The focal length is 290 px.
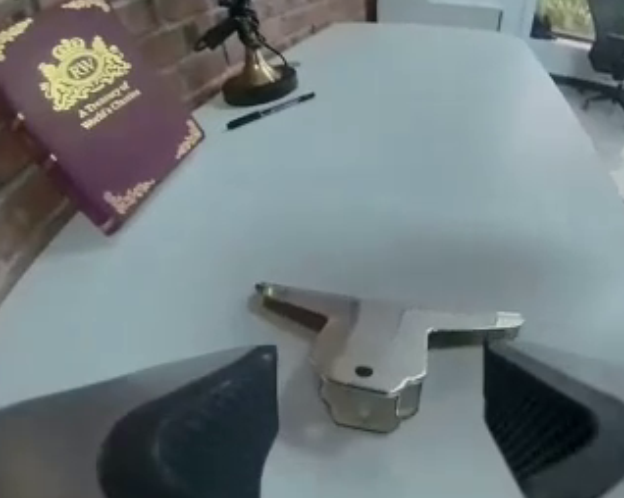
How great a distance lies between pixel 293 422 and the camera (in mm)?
156

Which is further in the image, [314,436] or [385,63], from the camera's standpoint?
[385,63]

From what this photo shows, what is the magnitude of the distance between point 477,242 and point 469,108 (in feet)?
0.840

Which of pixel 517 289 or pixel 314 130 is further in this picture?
pixel 314 130

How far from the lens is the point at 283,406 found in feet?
0.533

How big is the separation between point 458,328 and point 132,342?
216 mm

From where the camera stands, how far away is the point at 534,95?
349 mm

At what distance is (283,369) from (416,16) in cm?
147.6

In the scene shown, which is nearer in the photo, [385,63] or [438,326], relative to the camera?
[438,326]

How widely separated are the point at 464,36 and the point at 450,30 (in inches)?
3.81

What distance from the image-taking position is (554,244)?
7.21 inches

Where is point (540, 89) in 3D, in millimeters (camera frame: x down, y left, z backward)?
(-271, -390, -361)

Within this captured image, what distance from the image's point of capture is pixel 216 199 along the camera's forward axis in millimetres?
297

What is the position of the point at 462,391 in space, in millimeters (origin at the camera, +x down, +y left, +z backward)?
(82, -78, -145)

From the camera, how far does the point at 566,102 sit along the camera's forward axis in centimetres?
32.0

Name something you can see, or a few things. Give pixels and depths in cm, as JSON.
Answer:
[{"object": "table", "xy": [438, 165], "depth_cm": 27.1}]

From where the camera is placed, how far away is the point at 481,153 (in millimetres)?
272

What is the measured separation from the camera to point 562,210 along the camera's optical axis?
0.201 meters
